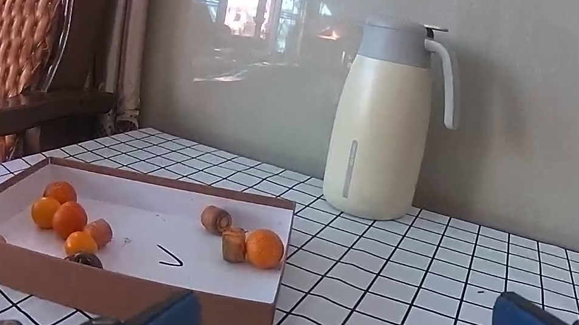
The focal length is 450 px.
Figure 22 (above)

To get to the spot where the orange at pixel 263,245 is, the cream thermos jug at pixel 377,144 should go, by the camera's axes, 0.12 m left, 0.11 m down and 0.15 m back.
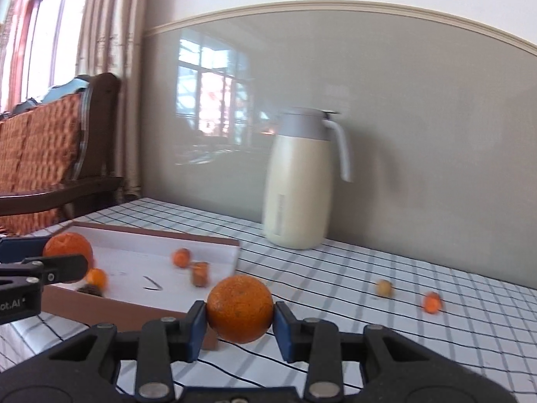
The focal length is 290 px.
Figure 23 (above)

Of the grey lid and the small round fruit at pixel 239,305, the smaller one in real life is the small round fruit.
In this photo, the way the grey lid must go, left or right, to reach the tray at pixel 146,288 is left.
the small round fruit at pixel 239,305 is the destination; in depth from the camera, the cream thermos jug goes closer
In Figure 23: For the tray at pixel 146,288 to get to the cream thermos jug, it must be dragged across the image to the right.
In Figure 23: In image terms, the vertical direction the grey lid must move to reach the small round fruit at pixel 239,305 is down.
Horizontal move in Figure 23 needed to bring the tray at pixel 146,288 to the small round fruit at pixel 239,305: right.
